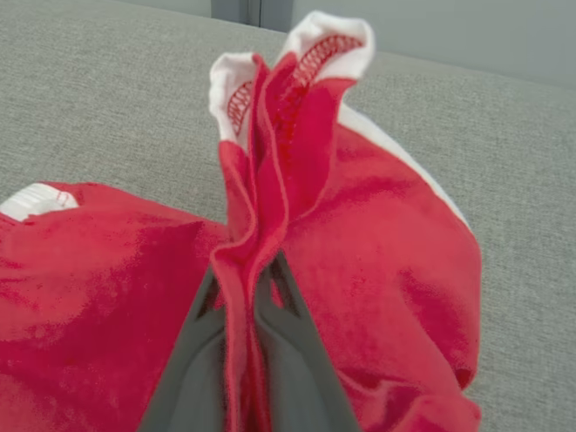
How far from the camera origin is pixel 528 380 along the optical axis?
0.183m

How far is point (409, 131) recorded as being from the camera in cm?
23.9

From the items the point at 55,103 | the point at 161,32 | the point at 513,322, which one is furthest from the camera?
the point at 161,32

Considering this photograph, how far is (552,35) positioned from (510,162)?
15.68 inches

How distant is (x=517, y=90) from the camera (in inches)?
10.66

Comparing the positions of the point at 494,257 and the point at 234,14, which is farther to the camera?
the point at 234,14

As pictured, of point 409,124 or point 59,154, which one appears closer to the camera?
point 59,154

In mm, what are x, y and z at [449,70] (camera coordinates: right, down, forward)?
(96, -88, 276)

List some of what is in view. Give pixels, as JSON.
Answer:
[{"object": "garment", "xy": [283, 167]}]

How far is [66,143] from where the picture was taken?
0.678 feet

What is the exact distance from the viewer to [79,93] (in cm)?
22.4

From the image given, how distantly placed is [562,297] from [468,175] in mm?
68

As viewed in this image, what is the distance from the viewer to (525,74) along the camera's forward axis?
593 mm

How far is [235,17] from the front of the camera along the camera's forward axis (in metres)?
0.574

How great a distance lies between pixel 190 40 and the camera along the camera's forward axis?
261mm

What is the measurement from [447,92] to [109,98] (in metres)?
0.191

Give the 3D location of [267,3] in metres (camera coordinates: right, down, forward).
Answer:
(-0.027, -0.272, 0.555)

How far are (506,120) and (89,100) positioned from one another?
0.229 metres
